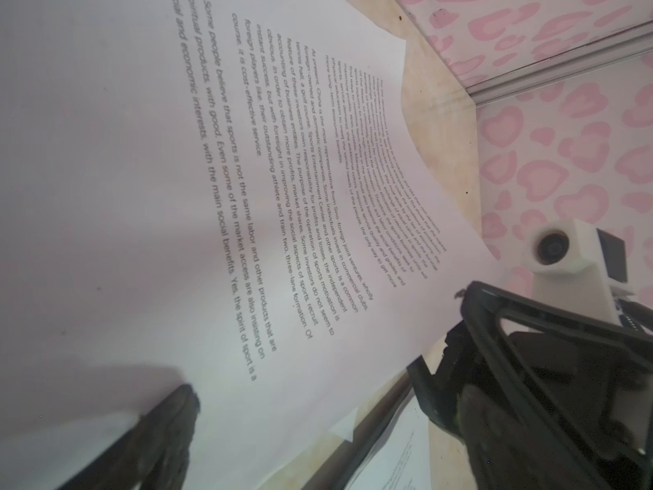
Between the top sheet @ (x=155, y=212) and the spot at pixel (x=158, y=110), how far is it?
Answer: Best guess: 3.1 centimetres.
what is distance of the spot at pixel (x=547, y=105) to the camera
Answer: 50.3 centimetres, roughly.
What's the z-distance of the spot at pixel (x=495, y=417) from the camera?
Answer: Around 7.6 centimetres.
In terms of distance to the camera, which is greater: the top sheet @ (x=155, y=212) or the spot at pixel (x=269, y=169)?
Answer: The spot at pixel (x=269, y=169) is more distant.
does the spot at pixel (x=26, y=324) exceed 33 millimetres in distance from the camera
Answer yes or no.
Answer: Yes.
